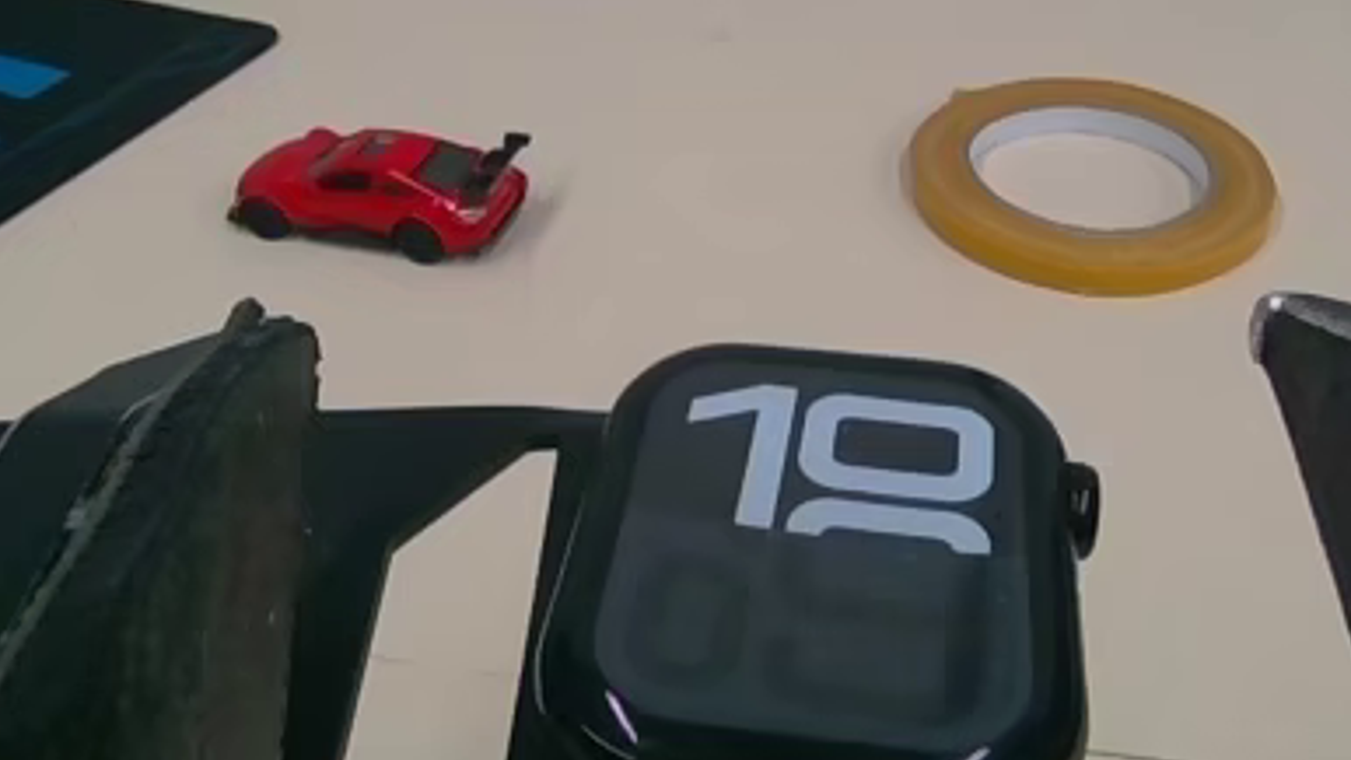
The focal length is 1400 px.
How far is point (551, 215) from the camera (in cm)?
47.6
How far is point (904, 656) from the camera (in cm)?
9.4
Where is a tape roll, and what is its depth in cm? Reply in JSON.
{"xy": [1191, 246], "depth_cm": 41.9}
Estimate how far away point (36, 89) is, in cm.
58.3
